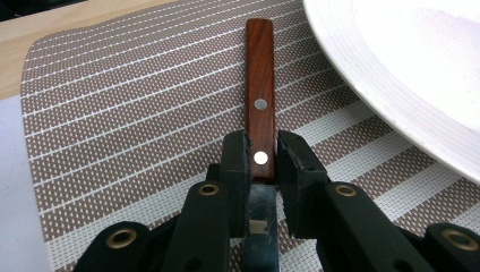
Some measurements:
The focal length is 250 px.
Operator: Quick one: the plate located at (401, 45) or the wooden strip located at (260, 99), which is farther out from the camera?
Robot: The plate.
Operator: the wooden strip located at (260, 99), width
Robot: Approximately 1.1 cm.
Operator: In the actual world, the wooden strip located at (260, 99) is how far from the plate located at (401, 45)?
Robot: Approximately 10.4 cm.
